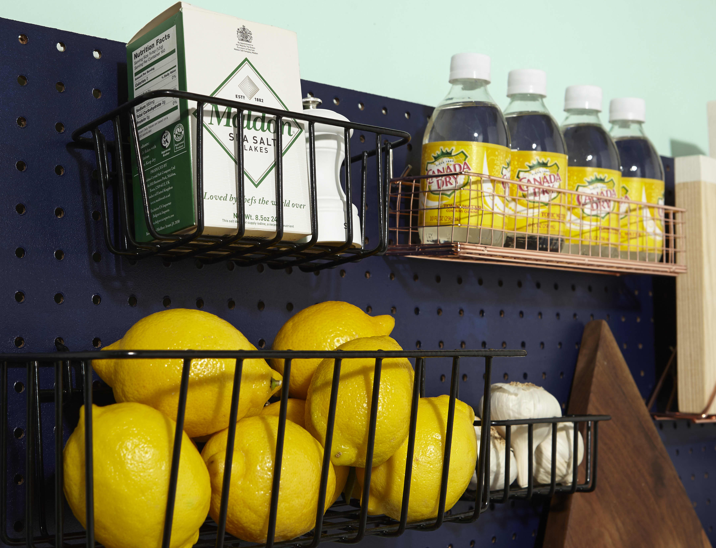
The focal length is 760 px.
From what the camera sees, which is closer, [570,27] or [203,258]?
[203,258]

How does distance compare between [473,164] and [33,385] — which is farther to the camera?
[473,164]

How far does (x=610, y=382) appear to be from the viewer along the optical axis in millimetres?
1095

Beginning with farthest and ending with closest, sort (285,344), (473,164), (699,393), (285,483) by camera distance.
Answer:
(699,393), (473,164), (285,344), (285,483)

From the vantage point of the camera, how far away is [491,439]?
0.88m

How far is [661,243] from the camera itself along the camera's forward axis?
1.09 meters

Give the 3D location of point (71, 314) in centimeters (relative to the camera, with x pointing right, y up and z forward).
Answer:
(-26, -4, 69)

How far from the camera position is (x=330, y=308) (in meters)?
0.70

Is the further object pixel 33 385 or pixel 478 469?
pixel 478 469

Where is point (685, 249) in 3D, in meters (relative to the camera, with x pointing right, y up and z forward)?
(0.49, 0.04, 1.16)

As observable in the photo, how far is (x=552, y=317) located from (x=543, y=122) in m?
0.29

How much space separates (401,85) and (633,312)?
53 cm

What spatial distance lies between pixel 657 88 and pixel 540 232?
64 cm

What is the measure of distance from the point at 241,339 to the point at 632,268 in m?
0.61

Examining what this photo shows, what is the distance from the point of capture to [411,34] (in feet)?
3.42

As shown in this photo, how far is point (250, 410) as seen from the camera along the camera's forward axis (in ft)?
2.06

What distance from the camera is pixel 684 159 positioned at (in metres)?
1.22

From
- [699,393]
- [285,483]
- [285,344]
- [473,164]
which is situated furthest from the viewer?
[699,393]

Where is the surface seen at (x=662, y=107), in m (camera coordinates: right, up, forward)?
(0.55, 0.30, 1.39)

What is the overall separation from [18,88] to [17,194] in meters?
0.09

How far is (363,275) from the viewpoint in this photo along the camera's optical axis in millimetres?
893

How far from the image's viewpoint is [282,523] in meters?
0.58

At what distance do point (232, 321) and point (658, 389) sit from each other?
2.47 ft
